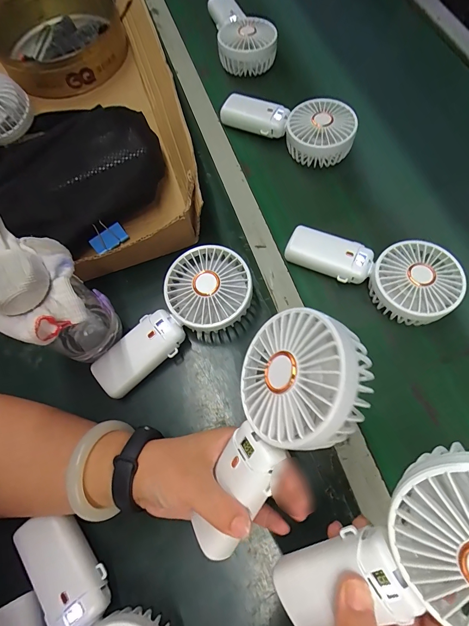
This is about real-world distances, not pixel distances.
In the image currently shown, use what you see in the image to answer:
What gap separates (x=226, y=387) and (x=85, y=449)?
0.453 feet

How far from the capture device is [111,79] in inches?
19.73

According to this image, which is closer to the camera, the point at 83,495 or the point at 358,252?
the point at 83,495

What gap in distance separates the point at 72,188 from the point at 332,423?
1.183 feet

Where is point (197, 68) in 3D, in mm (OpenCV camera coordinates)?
(-69, -449, 599)

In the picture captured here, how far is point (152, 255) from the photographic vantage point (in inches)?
14.63

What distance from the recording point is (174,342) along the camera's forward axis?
1.062ft

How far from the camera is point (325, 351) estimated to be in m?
0.19

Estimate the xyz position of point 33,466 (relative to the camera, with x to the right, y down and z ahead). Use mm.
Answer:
(-156, 119, 252)

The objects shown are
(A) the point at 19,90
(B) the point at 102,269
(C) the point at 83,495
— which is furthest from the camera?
(A) the point at 19,90

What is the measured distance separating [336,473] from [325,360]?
0.17 meters

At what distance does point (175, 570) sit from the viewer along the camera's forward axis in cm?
27.9

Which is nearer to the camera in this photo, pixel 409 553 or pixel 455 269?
pixel 409 553

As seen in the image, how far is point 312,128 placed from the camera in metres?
0.41

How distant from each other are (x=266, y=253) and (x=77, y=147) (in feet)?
0.81

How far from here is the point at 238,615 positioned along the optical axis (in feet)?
0.88

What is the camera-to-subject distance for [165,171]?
40.6 cm

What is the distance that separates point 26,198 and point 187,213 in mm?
176

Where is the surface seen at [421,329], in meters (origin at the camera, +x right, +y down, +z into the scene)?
(0.205, 0.018, 0.355)

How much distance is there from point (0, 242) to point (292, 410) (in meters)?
0.25

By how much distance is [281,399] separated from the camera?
204mm

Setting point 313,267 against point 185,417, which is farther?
point 313,267

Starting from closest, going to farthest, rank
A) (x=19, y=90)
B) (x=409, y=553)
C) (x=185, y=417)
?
(x=409, y=553) → (x=185, y=417) → (x=19, y=90)
